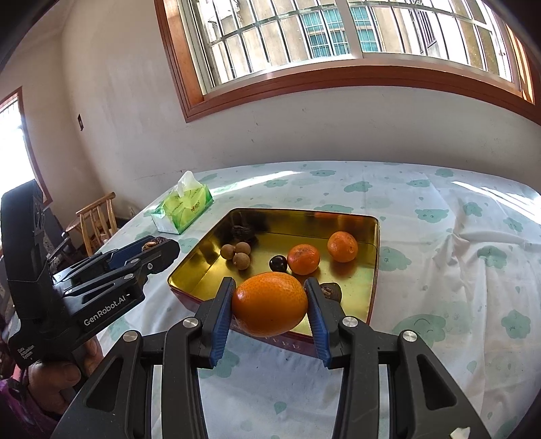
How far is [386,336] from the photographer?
6.8cm

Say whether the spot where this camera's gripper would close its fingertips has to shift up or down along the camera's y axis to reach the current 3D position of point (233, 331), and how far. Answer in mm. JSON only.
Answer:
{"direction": "down", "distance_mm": 82}

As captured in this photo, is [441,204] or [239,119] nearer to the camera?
[441,204]

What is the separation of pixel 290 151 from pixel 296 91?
0.229 m

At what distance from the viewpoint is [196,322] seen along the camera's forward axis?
0.076 metres

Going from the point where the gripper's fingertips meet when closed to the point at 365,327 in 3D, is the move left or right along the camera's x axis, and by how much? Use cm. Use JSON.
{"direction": "right", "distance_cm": 3.7}

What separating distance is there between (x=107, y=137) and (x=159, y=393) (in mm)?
1955

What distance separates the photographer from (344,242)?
0.820 feet

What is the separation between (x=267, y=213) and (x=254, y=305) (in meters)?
0.241

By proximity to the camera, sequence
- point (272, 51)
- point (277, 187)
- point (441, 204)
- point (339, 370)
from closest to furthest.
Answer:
point (339, 370), point (441, 204), point (277, 187), point (272, 51)

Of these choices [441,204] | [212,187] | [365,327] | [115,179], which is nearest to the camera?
[365,327]

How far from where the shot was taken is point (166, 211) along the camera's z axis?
1.353 ft

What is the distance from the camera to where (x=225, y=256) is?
0.310m

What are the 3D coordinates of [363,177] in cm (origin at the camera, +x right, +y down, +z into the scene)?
(22.2, -12.5, 45.0)

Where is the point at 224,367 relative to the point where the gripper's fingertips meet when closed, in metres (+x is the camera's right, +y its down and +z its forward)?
(-0.049, 0.110, 0.053)

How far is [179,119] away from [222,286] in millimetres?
1030

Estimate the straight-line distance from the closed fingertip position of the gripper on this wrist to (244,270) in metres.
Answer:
0.174

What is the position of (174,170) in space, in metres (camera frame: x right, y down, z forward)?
(-0.557, -0.347, 1.092)

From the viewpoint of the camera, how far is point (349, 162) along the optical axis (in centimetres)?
52.9

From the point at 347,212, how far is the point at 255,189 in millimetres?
251

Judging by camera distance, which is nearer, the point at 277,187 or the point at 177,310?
the point at 177,310

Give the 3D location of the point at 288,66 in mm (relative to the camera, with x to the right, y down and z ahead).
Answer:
(69, -615, 603)

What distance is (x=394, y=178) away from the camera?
0.418 meters

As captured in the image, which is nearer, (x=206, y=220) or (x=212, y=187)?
(x=206, y=220)

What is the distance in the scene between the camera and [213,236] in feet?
1.044

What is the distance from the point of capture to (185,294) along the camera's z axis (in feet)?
0.704

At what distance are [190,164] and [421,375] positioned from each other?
113.7 centimetres
